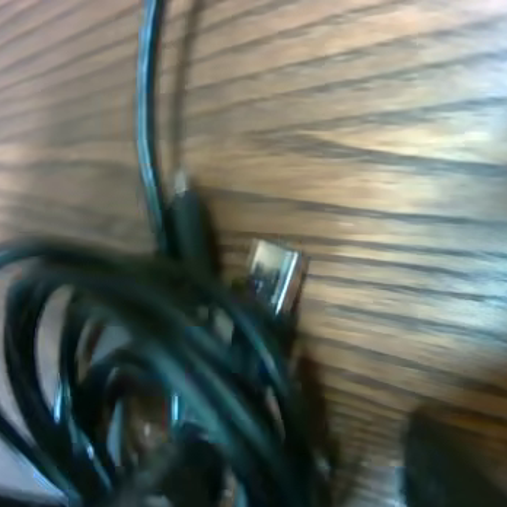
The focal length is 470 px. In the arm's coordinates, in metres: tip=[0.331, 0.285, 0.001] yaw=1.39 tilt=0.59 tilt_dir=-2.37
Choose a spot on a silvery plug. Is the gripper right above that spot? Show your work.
Silvery plug: pixel (274, 277)
Spot straight below the gripper: (349, 409)
Offset right in the image ≈ -0.020 m
Offset up in the image ≈ 0.029 m
Image right, in the arm's axes = (cos(yaw), sin(yaw)) = (cos(1.39), sin(1.39)) = (0.180, 0.984)
Image up, in the arm's axes = (-sin(yaw), cos(yaw)) = (-0.984, 0.180)
Move = offset right · image right + offset up · image up = -0.020 · (0.180, 0.984) + 0.029 · (-0.984, 0.180) = (-0.032, -0.014) m
New position = tip + move = (0.331, 0.285) + (-0.032, -0.014) = (0.299, 0.271) m
Length of the move = √((-0.032)² + (-0.014)²) = 0.035 m
Lined up (within 0.02 m)? 0.035 ≥ 0.02, so no
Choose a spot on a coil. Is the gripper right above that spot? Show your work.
Coil: pixel (108, 363)
Spot straight below the gripper: (349, 409)
Offset right in the image ≈ -0.072 m
Offset up in the image ≈ 0.001 m
Image right, in the arm's axes = (cos(yaw), sin(yaw)) = (cos(1.39), sin(1.39)) = (0.180, 0.984)
Image up, in the arm's axes = (-sin(yaw), cos(yaw)) = (-0.984, 0.180)
Move = offset right · image right + offset up · image up = -0.072 · (0.180, 0.984) + 0.001 · (-0.984, 0.180) = (-0.014, -0.071) m
New position = tip + move = (0.331, 0.285) + (-0.014, -0.071) = (0.317, 0.214) m
Length of the move = √((-0.014)² + (-0.071)²) = 0.072 m
Lined up (within 0.02 m)? 0.072 ≥ 0.02, so no
